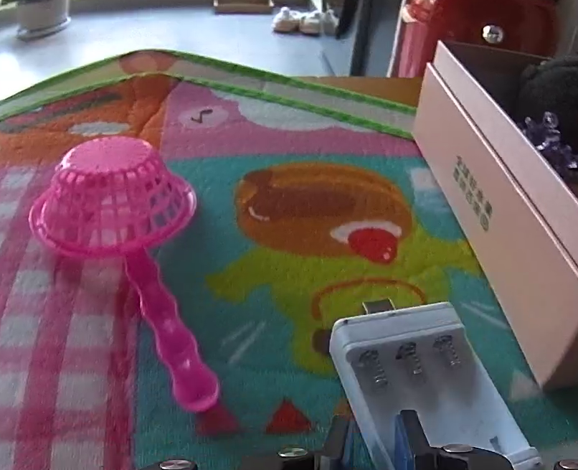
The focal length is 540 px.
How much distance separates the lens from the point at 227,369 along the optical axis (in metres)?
0.184

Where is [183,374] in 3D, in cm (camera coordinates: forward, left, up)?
(17.3, 3.6, -4.5)

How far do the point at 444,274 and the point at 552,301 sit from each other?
61 mm

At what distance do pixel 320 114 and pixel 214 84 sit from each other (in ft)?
0.274

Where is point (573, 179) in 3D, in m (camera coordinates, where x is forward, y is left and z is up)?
(0.236, -0.136, 0.030)

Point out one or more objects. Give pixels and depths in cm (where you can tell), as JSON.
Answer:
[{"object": "open cardboard box", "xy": [512, 226], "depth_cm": 20.6}, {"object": "pink strainer", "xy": [116, 204]}, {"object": "white battery charger", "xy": [425, 370], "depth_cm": 15.3}, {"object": "red bin", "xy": [475, 18], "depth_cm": 74.8}, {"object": "colourful play mat", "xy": [9, 327], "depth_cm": 18.9}]

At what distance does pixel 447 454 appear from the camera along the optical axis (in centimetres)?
9.7

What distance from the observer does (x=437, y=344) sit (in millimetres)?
157

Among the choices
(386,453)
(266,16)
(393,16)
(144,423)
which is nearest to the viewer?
(386,453)

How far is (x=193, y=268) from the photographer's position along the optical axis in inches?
8.85

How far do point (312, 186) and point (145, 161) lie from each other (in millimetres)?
88

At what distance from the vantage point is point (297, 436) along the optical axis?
0.164 meters

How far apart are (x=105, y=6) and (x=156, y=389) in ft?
9.175

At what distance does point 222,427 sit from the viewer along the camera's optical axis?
0.165 meters

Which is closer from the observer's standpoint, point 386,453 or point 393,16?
point 386,453

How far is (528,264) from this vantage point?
19.2 centimetres

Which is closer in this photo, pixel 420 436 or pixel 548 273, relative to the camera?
pixel 420 436

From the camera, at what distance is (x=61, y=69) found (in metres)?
1.858
